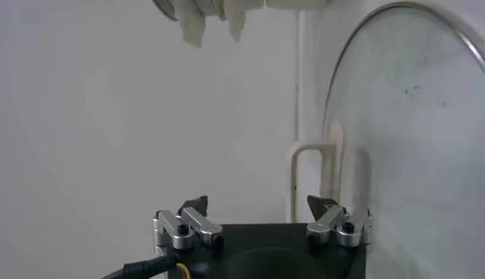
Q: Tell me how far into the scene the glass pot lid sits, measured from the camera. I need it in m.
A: Its depth is about 0.173m.
